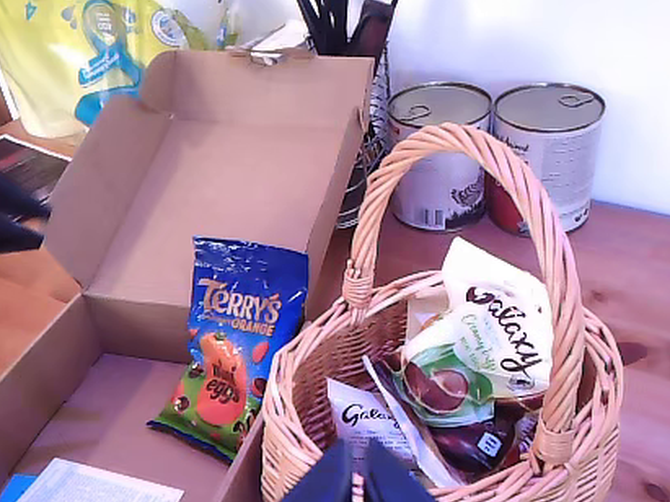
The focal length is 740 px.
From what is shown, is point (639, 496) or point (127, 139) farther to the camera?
point (127, 139)

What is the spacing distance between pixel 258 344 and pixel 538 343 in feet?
0.656

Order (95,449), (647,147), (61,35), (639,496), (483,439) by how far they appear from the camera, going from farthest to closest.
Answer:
1. (61,35)
2. (647,147)
3. (95,449)
4. (639,496)
5. (483,439)

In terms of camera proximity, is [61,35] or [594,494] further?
[61,35]

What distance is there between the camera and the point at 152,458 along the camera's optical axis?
1.737 feet

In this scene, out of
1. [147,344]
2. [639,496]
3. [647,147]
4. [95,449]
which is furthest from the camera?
[647,147]

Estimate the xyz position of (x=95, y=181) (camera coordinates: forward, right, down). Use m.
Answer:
(0.631, -0.201, -0.058)

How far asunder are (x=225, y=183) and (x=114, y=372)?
19.1cm

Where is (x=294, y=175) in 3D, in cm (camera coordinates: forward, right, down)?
(64.8, -3.5, -6.6)

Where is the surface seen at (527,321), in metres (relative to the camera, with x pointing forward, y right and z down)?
(0.410, 0.108, 0.040)

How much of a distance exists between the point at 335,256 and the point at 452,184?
13.4 centimetres

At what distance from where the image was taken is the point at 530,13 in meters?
0.712

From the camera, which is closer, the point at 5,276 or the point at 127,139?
the point at 127,139

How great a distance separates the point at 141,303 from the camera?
587 millimetres

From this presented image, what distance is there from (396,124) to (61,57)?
43.1 centimetres

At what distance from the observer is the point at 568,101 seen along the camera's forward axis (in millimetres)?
702

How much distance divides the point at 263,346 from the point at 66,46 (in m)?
0.535

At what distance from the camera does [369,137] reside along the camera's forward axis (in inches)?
30.42

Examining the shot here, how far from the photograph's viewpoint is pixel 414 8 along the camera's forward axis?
773 mm

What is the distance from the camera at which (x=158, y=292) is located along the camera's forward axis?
0.592 metres

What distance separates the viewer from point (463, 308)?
430 mm

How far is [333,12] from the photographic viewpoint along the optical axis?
2.403 feet

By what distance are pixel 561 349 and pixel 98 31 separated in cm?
69.7
